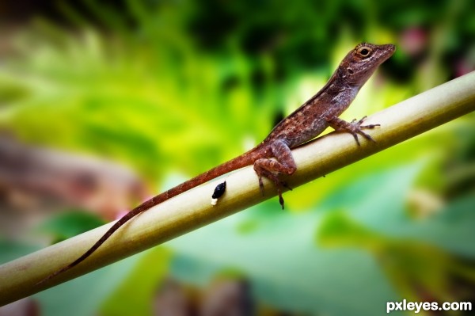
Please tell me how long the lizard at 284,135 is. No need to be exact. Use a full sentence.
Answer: The true length of the lizard at 284,135, not its pixel size, is 14 cm.
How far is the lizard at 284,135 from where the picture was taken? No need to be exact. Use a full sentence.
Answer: Along the camera's viewing axis, the lizard at 284,135 is 23 cm out.
